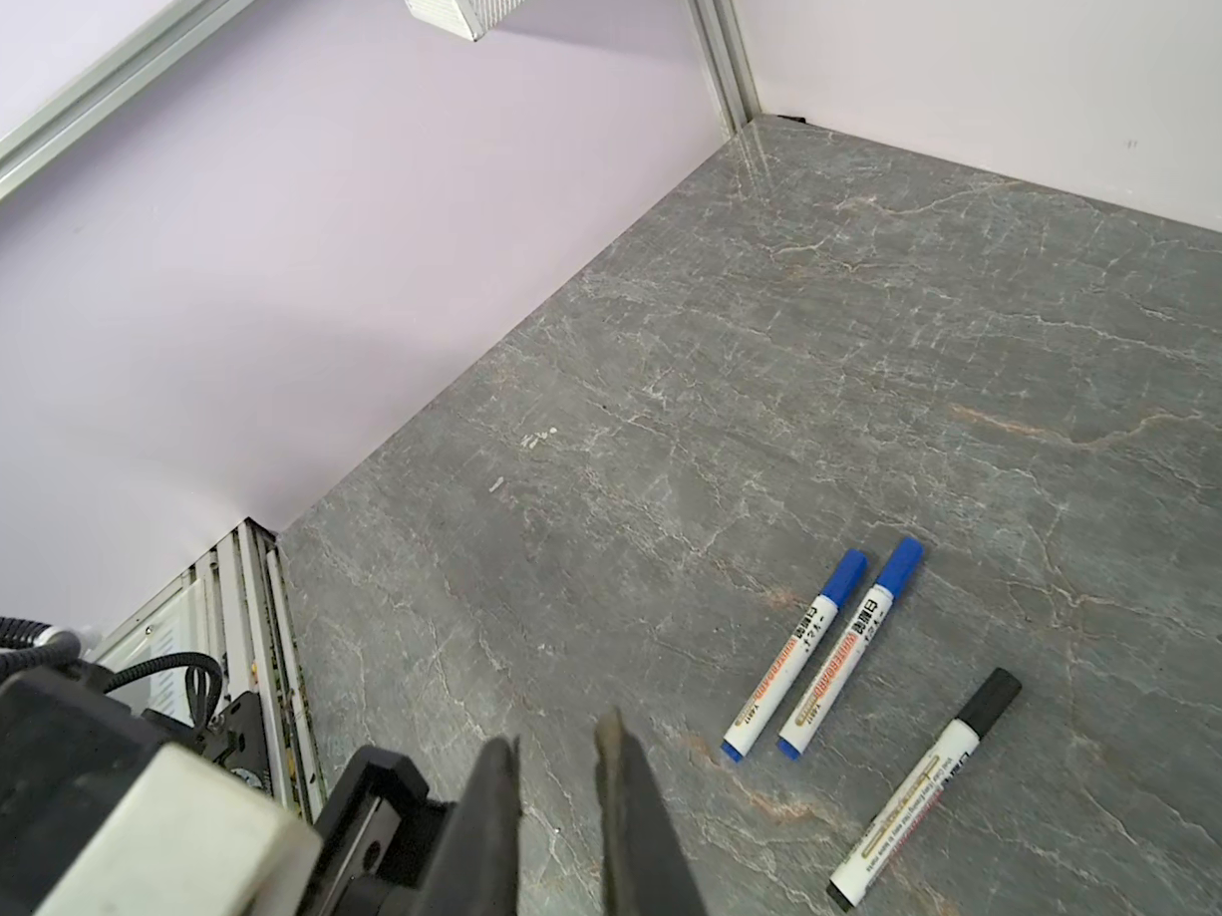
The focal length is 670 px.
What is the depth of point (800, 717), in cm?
37.2
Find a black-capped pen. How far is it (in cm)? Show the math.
Position in the image: (924, 792)
Edges: (835, 902), (1010, 673)
Size in the image = sqrt((1010 - 835)**2 + (902 - 673)**2) = 288 px
Actual size ~ 13.7 cm
Distance from the camera = focal length * actual size / size in the image = 670 * 13.7 / 288 = 31.9 cm
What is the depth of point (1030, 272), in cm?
48.3
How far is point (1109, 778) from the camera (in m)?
0.310
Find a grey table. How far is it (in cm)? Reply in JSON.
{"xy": [1140, 399], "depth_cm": 39.9}
